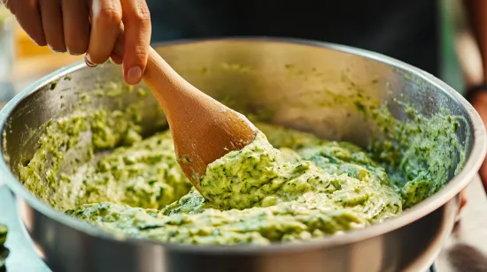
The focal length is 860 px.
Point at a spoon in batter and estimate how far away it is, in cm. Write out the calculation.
Location: (194, 119)
Opposite edges: (121, 31), (224, 154)
Apparent span = √((224 − 121)² + (154 − 31)²) = 160 px
Actual span ≈ 12.1 cm
Distance from the camera = focal length × actual span ÷ apparent span = 860 × 12.1 ÷ 160 = 65.0 cm
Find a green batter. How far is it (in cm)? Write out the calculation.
Location: (232, 183)
Opposite edges: (23, 179), (441, 183)
Apparent span = √((441 − 23)² + (183 − 179)²) = 418 px
Actual span ≈ 31.2 cm
Distance from the camera = focal length × actual span ÷ apparent span = 860 × 31.2 ÷ 418 = 64.2 cm
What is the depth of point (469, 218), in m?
0.670
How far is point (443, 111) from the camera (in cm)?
63.7
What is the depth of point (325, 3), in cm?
84.9
